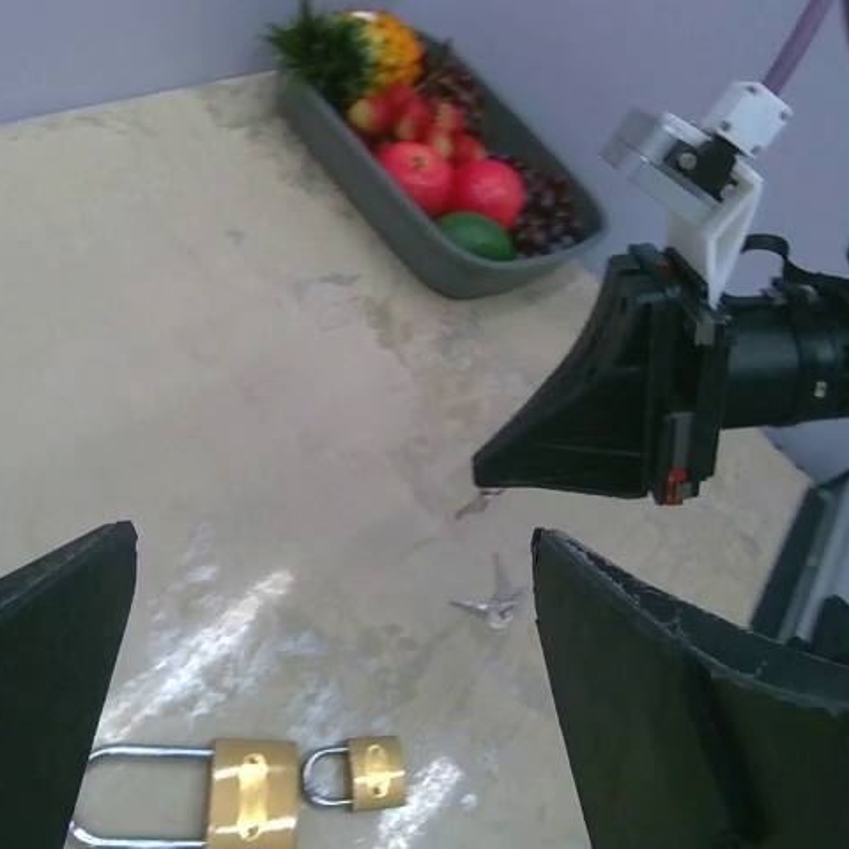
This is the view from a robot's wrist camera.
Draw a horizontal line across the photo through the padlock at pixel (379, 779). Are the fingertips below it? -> No.
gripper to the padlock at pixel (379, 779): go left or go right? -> Going by the photo, right.
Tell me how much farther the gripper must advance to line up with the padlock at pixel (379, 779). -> Approx. 3 cm.
